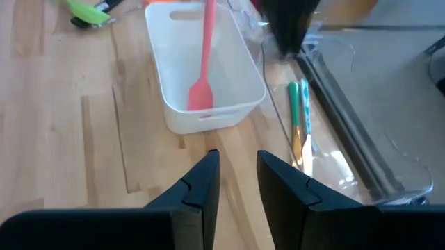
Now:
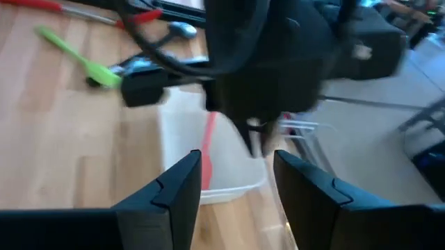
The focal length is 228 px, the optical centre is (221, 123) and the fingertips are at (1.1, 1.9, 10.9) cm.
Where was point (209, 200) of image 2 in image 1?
[214, 124]
